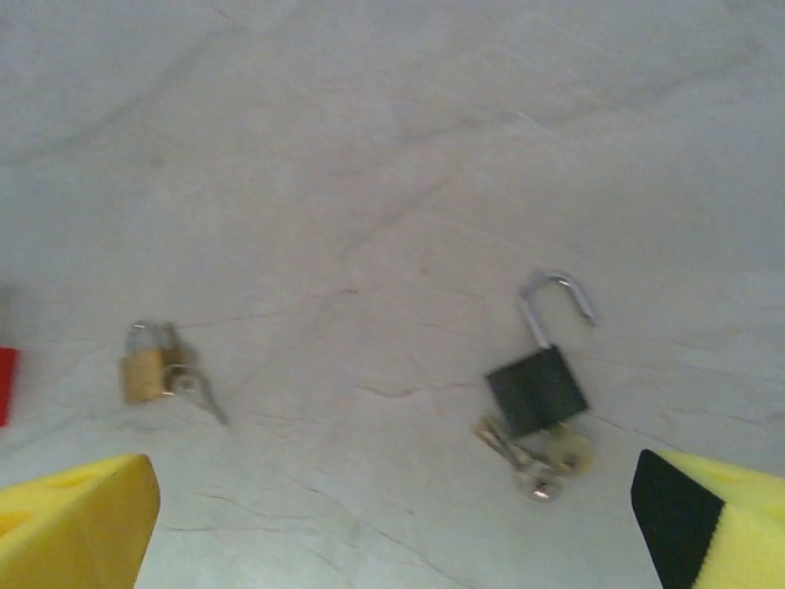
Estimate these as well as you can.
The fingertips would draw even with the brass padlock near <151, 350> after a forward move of 0.140 meters.
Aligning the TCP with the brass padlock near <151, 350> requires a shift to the left.
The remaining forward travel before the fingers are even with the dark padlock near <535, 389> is 0.084 meters.
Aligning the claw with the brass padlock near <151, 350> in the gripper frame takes 0.123 meters to the left and 0.061 meters down.
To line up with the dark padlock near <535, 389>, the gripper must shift right.
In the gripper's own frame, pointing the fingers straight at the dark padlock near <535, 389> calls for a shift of 0.056 meters to the right and 0.043 meters down.
